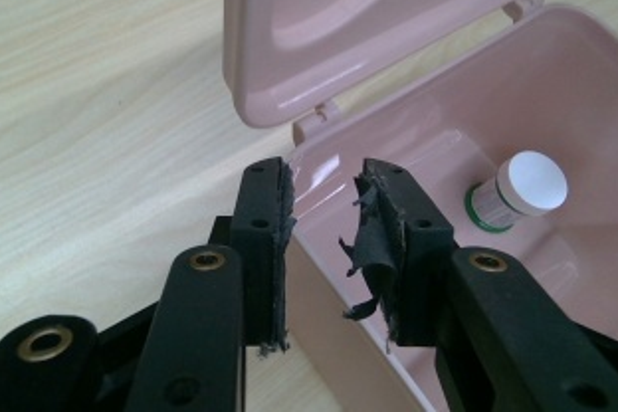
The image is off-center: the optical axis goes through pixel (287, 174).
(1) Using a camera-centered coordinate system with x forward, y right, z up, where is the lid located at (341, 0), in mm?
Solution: 157, 20, 63
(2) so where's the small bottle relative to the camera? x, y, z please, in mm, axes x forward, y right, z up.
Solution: 264, 146, -10
